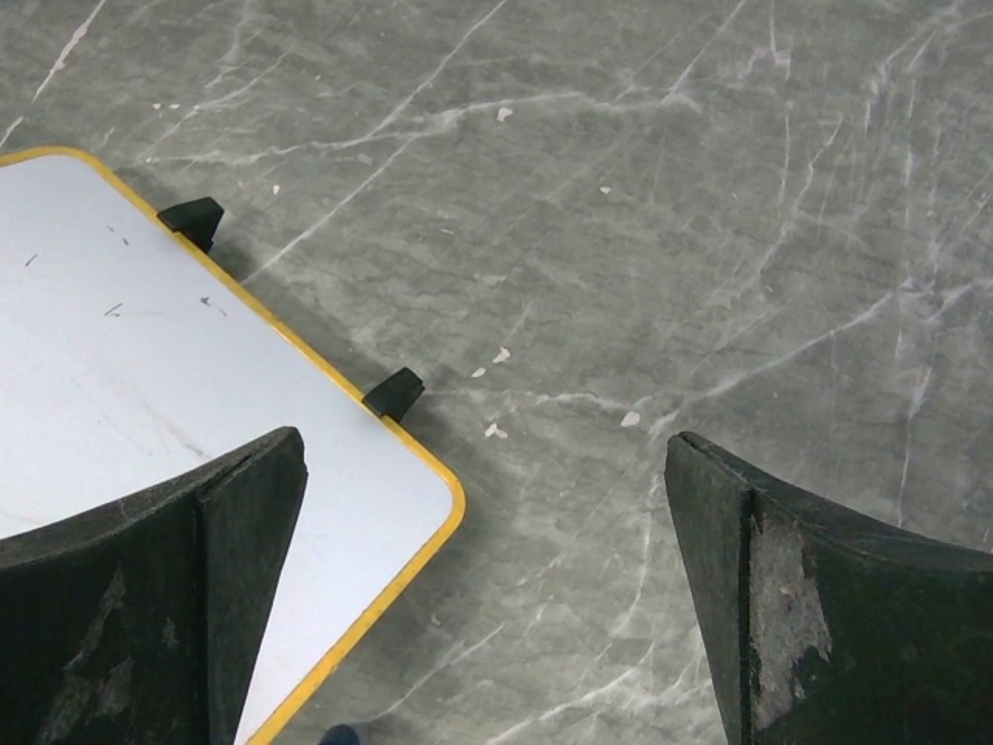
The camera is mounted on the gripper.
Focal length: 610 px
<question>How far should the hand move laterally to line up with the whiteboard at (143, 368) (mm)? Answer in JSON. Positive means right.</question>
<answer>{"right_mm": -161}</answer>
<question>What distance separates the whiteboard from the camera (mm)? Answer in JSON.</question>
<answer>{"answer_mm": 272}</answer>
